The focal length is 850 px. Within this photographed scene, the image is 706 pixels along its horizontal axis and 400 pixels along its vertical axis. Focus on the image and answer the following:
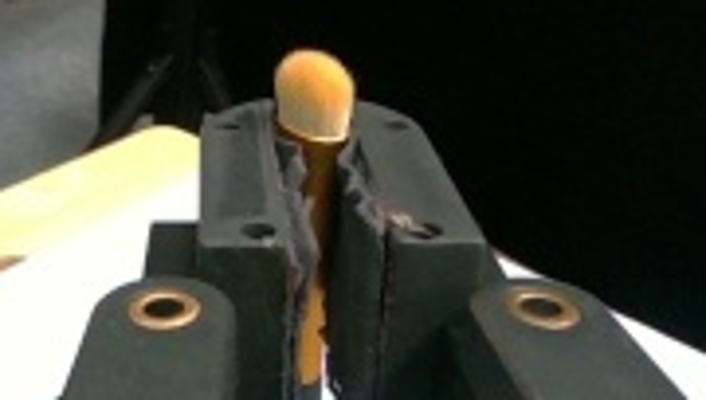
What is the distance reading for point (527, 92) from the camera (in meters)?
1.332

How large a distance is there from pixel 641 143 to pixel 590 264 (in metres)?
0.212

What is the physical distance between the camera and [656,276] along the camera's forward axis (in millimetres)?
1313

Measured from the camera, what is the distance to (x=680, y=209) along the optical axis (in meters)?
1.261

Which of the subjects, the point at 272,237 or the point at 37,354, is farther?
the point at 37,354

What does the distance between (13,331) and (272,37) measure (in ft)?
3.834

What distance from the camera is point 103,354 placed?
6.5cm

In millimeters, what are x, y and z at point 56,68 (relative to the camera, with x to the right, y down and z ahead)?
(-765, -339, 2105)

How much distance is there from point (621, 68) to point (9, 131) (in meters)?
1.259

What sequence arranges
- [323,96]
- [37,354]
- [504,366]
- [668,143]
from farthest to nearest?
[668,143] → [37,354] → [323,96] → [504,366]

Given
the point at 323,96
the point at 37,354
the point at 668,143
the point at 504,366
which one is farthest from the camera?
the point at 668,143

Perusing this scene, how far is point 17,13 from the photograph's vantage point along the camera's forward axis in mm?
2344

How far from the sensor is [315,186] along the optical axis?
10.1cm

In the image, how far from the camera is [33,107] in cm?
191.0

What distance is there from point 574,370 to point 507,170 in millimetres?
1341

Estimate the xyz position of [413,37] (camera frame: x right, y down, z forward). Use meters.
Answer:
(0.095, -0.267, 1.412)

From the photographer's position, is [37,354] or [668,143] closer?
[37,354]

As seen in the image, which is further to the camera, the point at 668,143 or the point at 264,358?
the point at 668,143

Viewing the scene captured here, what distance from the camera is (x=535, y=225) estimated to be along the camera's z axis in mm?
1399

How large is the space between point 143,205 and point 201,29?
1.028 meters

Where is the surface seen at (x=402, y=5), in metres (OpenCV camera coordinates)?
(0.076, -0.318, 1.403)

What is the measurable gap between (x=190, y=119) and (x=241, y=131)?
5.183 ft

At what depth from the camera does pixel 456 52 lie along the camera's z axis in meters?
1.379
